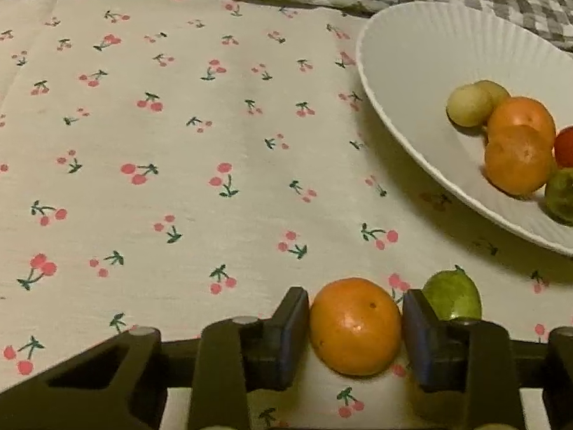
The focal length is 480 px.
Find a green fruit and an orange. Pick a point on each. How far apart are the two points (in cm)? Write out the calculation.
Green fruit: at (569, 194), depth ≈ 21.6 cm
Orange: at (353, 318), depth ≈ 15.2 cm
Gap across the image ≈ 11.2 cm
Depth gap = 21.6 - 15.2 = 6.4 cm
Distance = √(gap across the image² + depth gap²) = √(11.2² + 6.4²) = 12.9 cm
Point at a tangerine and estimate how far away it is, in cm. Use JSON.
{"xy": [516, 109], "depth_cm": 25.8}
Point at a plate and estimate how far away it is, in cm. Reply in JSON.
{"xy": [417, 51], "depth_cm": 28.2}
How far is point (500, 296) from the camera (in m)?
0.212
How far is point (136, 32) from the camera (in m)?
0.263
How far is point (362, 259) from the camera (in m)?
0.204
